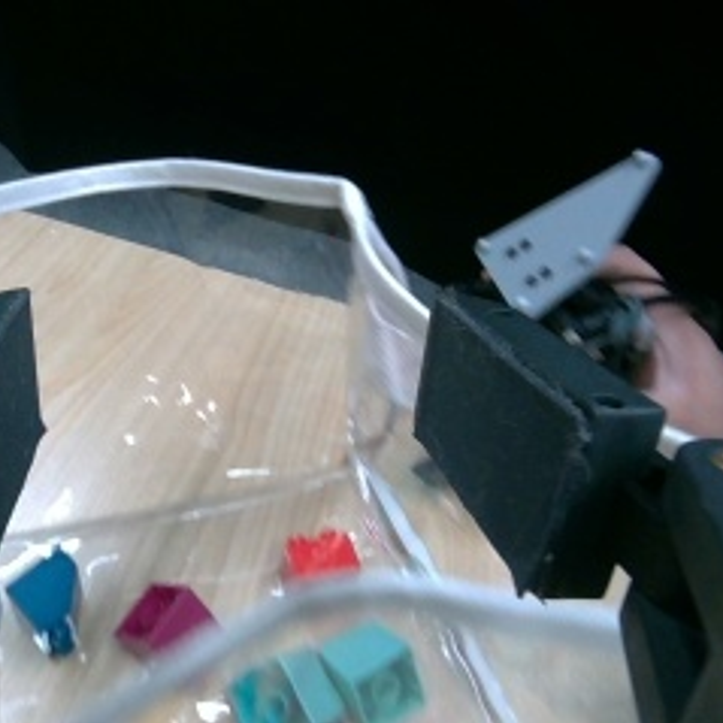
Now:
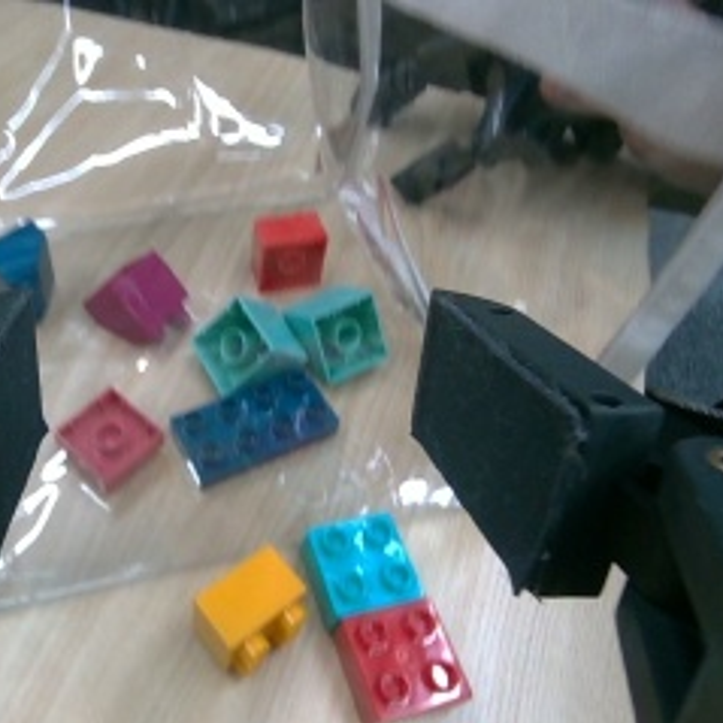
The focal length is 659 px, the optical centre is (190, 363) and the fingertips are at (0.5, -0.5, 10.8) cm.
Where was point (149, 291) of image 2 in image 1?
[177, 618]
